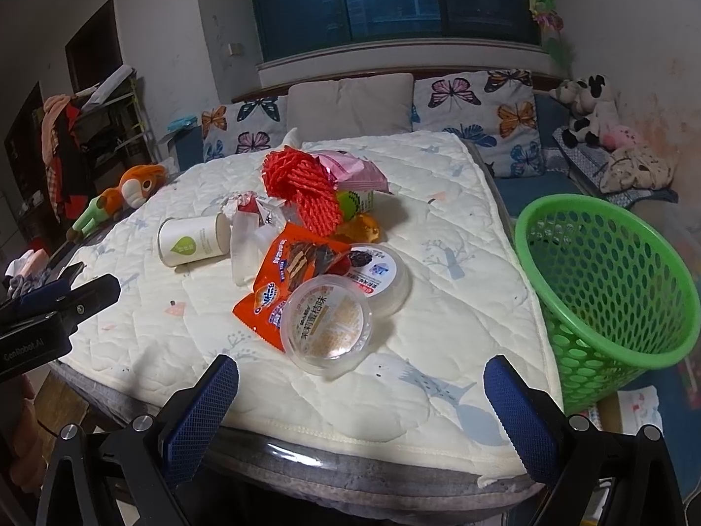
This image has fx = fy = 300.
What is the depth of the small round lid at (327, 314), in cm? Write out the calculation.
True size ≈ 7.2 cm
Edge pixels: (315, 374), (336, 275)
Size in the image = √((336 - 315)² + (374 - 275)²) = 101 px
Depth = focal length × true size / size in the image = 300 × 7.2 / 101 = 21.4 cm
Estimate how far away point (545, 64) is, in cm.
140.6
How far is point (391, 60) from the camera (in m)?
1.660
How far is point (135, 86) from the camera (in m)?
1.355
